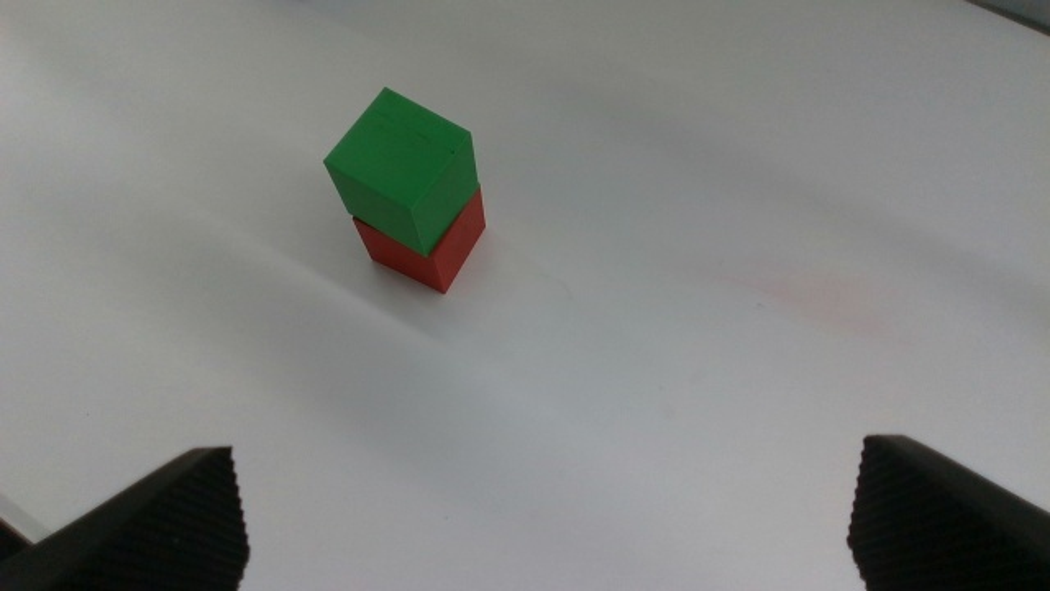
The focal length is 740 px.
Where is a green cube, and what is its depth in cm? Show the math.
Position in the image: (399, 163)
Endpoints: (349, 128), (460, 210)
Span in the image = √((460 − 349)² + (210 − 128)²) = 138 px
Real span ≈ 6.8 cm
Depth = focal length × real span ÷ span in the image = 740 × 6.8 ÷ 138 = 36.5 cm
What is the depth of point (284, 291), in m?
0.43
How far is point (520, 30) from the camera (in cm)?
49.5
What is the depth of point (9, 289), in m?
0.43
